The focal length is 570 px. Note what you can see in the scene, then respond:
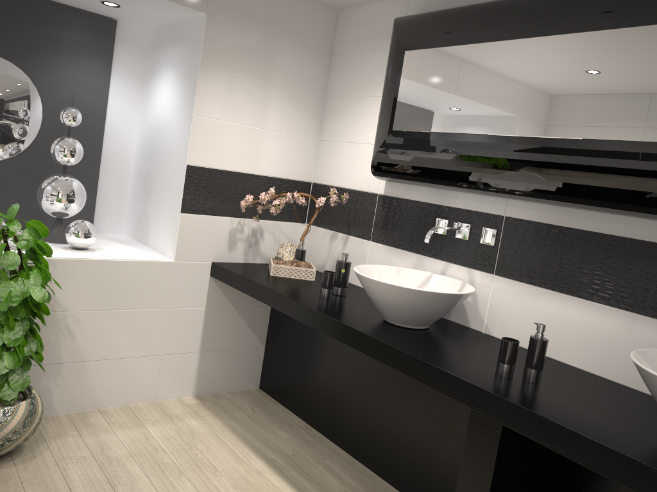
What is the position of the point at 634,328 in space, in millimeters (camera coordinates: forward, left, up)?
(2152, -1157, -385)

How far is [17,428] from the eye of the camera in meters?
2.46

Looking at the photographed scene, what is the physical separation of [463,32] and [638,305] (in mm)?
1361

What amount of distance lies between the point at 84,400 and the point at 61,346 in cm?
34

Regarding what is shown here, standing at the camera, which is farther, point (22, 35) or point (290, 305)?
point (22, 35)

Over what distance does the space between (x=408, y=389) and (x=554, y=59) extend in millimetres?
1620

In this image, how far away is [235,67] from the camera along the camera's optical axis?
3.30m

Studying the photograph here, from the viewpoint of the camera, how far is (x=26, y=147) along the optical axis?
343cm

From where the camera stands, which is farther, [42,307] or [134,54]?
[134,54]

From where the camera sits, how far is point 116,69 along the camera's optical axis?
3709 millimetres

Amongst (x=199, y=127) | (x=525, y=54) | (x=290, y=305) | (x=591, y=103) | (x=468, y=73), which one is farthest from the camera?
(x=199, y=127)

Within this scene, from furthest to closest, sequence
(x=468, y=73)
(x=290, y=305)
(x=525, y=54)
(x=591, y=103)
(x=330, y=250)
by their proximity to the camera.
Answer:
(x=330, y=250) → (x=290, y=305) → (x=468, y=73) → (x=525, y=54) → (x=591, y=103)

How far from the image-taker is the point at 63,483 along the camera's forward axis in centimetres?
242

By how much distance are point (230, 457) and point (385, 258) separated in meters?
1.32

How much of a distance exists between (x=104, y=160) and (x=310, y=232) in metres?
1.45

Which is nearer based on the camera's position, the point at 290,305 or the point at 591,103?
the point at 591,103

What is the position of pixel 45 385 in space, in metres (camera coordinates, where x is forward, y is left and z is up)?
(2.94, 1.46, -0.82)

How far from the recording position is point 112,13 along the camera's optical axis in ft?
11.4

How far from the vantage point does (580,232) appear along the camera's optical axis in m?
2.34

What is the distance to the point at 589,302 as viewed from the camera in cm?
229

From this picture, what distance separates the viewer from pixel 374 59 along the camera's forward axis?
3381 mm

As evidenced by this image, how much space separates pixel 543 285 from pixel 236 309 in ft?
6.23

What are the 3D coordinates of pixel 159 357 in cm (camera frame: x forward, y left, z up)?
(331, 98, -76)
